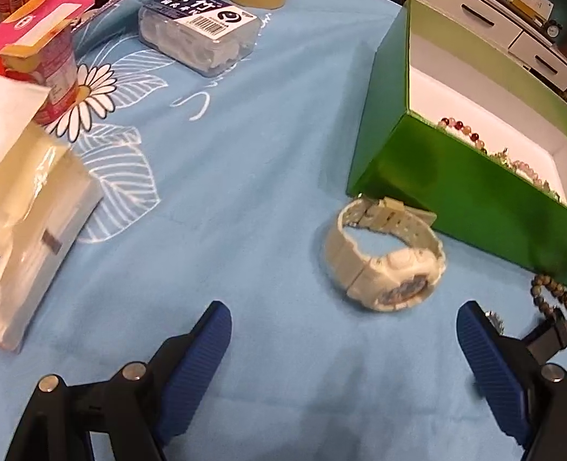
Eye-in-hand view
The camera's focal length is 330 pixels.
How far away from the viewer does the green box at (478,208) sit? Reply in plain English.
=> 177 millimeters from the camera.
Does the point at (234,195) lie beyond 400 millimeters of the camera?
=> No
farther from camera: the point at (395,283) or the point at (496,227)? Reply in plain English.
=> The point at (496,227) is further.
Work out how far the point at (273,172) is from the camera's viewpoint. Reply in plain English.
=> Somewhere near 196 millimeters.
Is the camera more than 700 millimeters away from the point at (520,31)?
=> Yes
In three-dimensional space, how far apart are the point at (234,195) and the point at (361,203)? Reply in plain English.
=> They're about 70 millimeters apart.
